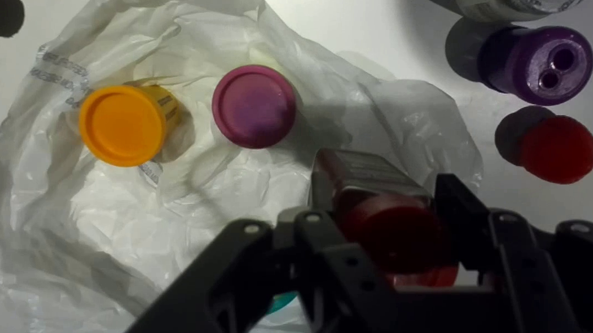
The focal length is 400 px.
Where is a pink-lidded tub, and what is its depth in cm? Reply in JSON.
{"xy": [254, 106], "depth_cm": 24.5}
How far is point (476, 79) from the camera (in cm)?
28.9
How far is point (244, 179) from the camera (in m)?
0.31
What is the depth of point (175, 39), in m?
0.26
